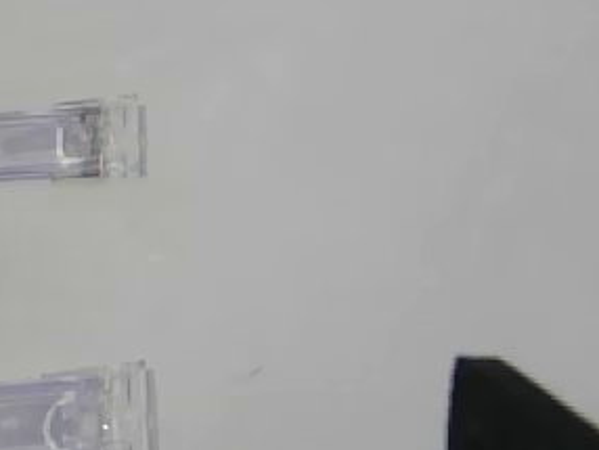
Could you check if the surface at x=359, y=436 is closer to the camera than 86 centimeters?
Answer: yes
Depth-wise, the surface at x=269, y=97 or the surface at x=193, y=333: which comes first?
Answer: the surface at x=193, y=333
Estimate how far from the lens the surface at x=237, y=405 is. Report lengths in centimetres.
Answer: 34.7 centimeters
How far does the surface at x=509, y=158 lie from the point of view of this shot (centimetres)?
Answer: 41.7 centimeters
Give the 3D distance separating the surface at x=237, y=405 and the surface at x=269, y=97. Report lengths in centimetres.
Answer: 14.3 centimeters
